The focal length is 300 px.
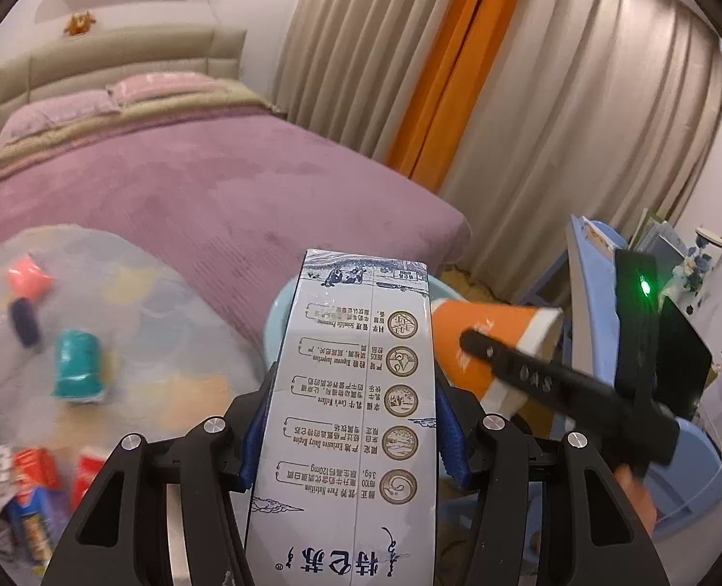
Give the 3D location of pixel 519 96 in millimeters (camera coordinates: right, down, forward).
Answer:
(843, -1038, 1156)

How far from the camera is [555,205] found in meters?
1.313

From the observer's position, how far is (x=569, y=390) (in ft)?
0.373

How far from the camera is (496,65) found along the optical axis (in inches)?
46.17

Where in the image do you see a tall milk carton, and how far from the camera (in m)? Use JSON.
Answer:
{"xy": [350, 408], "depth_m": 0.088}

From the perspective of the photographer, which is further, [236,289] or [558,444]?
[236,289]

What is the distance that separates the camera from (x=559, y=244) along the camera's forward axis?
4.534ft

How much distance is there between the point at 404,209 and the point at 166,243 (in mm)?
723

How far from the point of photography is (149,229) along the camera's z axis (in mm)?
520

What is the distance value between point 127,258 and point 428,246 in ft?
2.669

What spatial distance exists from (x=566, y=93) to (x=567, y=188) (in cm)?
53.8

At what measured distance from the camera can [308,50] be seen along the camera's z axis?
1.705 m

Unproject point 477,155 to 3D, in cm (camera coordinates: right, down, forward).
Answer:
(65.5, -77.1, 144.9)

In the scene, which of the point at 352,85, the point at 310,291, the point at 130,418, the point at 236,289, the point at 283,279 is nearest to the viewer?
the point at 310,291

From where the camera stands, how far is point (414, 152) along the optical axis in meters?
1.649

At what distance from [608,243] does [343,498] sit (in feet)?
4.701

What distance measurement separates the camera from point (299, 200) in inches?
30.85

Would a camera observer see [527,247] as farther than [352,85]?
No
